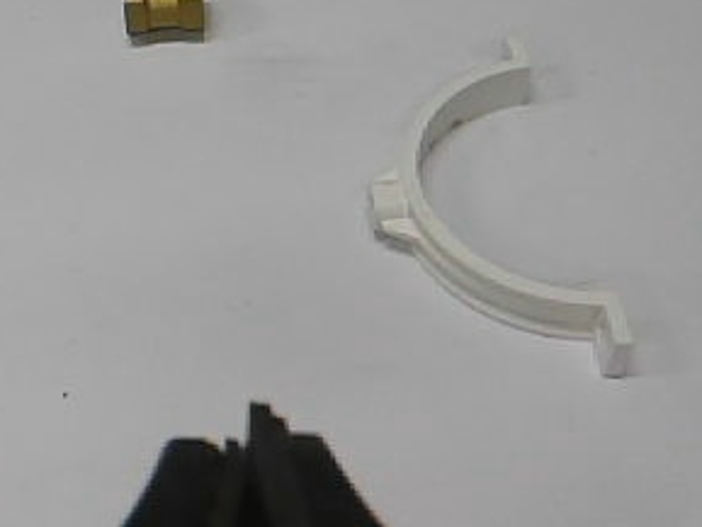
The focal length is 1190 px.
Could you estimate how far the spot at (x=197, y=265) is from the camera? Approximately 427 mm.
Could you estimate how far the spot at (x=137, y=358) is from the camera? Approximately 400 mm.
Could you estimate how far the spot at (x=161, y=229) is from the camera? Approximately 436 mm.
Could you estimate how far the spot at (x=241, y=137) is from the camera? Approximately 468 mm.
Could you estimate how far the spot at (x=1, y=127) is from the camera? Approximately 465 mm.
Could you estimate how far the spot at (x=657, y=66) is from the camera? Approximately 500 mm.
